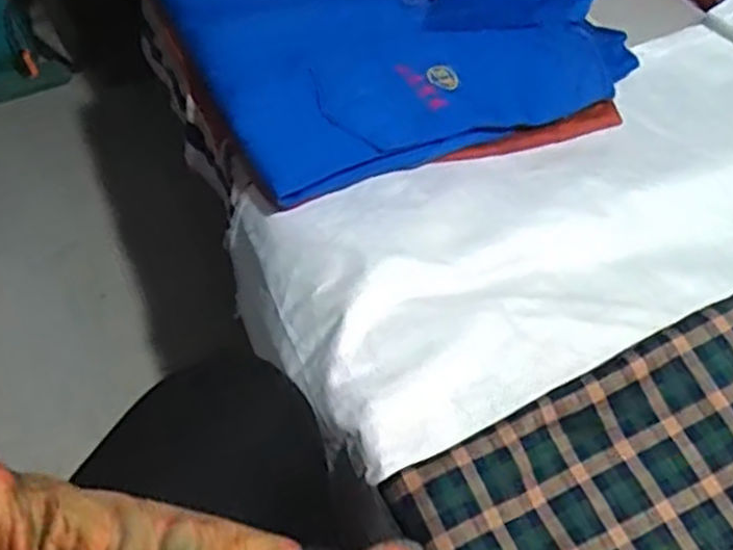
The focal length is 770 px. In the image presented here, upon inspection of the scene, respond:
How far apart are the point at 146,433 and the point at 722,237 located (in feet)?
1.339

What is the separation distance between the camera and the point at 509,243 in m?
0.556

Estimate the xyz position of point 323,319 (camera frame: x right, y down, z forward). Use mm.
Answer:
(-29, 30, 523)

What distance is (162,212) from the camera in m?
1.260

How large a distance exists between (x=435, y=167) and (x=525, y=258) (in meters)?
0.104

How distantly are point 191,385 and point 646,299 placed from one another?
0.305m

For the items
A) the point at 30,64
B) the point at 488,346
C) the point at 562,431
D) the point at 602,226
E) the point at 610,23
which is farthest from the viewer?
the point at 30,64

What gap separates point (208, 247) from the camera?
129.9 centimetres

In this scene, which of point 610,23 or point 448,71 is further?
point 610,23

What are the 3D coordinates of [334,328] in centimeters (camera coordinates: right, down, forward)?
(-2.1, 3.5, 51.9)

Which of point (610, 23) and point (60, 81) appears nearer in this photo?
point (610, 23)

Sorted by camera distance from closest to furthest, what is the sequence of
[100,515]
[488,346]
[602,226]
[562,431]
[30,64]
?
[100,515] < [562,431] < [488,346] < [602,226] < [30,64]

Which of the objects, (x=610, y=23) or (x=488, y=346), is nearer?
(x=488, y=346)

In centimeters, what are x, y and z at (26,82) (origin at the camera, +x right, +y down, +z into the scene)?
(-55.6, -31.4, 122.4)

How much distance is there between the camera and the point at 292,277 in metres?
0.547

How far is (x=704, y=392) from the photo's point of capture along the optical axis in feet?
1.459

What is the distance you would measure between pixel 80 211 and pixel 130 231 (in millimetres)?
86

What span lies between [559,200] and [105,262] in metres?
0.893

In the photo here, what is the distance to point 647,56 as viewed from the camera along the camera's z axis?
2.216ft

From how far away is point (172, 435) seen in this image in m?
0.455

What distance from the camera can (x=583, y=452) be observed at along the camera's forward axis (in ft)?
1.437

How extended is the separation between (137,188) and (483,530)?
3.208ft

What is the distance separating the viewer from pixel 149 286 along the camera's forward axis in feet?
4.264
